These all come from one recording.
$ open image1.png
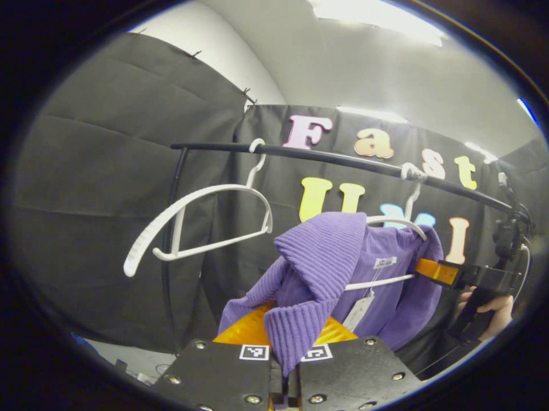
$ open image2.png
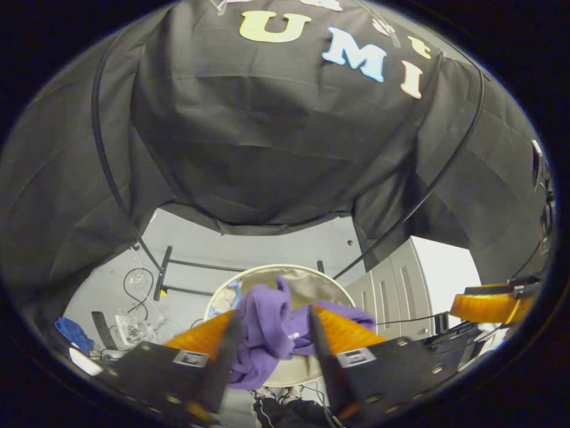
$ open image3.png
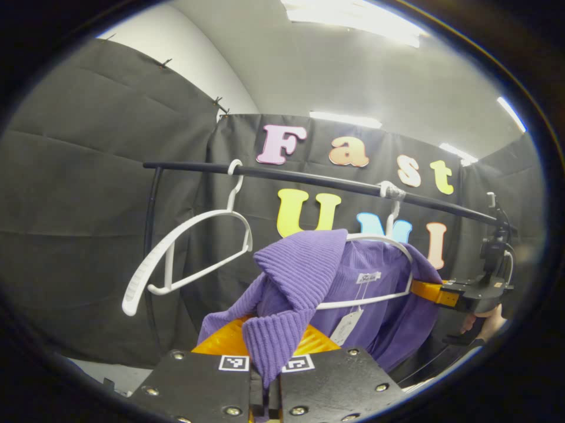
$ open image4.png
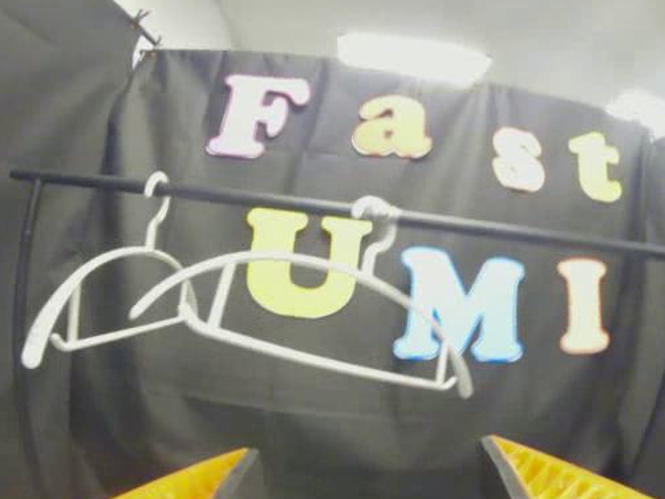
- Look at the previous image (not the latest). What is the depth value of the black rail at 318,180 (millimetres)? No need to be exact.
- 286mm
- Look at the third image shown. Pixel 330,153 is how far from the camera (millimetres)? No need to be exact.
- 1077mm
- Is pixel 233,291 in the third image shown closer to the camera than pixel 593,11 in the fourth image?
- yes
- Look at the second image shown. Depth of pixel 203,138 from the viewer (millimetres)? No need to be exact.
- 693mm
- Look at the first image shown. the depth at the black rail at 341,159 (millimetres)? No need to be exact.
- 251mm
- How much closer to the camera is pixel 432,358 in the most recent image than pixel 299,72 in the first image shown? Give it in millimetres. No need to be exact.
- 714mm
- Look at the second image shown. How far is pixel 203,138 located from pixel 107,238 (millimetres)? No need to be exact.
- 743mm
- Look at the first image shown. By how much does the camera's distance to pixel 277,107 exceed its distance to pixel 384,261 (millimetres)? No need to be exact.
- 934mm
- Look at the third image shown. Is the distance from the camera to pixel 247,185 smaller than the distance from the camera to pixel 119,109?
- no
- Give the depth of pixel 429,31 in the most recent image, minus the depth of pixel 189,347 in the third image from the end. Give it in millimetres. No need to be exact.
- 2355mm
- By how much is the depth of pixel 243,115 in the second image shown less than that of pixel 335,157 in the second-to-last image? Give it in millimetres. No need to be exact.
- 425mm
